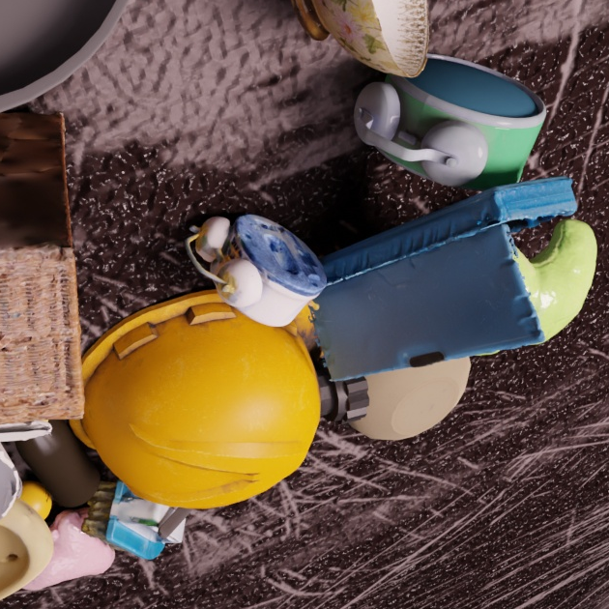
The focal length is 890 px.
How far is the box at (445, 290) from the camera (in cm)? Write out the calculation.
Edges: (323, 258), (575, 211)
Actual size parallel to the image plane ≈ 20.0 cm
Size in the image = √((575 − 323)² + (258 − 211)²) = 256 px
Depth = focal length × actual size ÷ size in the image = 890 × 20.0 ÷ 256 = 69.5 cm
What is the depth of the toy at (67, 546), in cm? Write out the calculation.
Edges: (23, 589), (114, 551)
Actual size parallel to the image plane ≈ 9.4 cm
Size in the image = √((114 − 23)² + (589 − 551)²) = 99 px
Depth = focal length × actual size ÷ size in the image = 890 × 9.4 ÷ 99 = 84.5 cm
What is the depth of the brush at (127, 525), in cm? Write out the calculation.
Edges: (92, 497), (181, 542)
Actual size parallel to the image plane ≈ 9.5 cm
Size in the image = √((181 − 92)² + (542 − 497)²) = 100 px
Depth = focal length × actual size ÷ size in the image = 890 × 9.5 ÷ 100 = 84.5 cm
